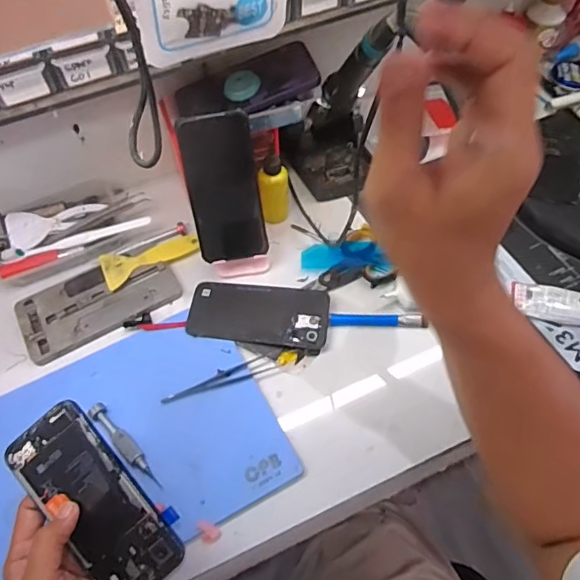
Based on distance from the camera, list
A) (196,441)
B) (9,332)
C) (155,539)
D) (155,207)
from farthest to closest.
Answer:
(155,207)
(9,332)
(196,441)
(155,539)

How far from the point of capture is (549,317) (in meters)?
0.576

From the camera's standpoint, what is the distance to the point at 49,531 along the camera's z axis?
0.389 m

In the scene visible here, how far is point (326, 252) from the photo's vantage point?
63.0cm

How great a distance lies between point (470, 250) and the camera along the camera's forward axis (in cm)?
25.4

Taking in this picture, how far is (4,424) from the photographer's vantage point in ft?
1.738

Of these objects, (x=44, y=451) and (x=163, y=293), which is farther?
(x=163, y=293)

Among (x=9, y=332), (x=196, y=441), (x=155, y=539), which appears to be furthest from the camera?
(x=9, y=332)

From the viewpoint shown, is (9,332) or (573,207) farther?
(573,207)

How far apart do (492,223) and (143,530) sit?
0.351 meters

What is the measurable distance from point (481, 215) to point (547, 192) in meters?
0.514

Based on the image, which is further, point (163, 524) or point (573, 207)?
point (573, 207)

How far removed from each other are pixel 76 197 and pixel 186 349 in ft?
0.898

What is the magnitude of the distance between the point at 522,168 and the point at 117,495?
374 millimetres

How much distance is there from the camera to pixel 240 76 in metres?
0.581

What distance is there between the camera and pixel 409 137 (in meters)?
0.246

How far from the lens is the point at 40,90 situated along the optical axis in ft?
1.432

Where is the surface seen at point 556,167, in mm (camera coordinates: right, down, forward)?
(365, -169, 710)

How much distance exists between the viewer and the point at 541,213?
2.142ft

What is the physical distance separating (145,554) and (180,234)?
0.368 meters

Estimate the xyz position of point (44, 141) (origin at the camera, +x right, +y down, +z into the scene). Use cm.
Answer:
(-29.4, -17.8, 59.7)

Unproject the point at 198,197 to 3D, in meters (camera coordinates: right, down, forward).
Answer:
(-0.101, -0.103, 0.559)

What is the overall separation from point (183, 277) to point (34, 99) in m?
0.253
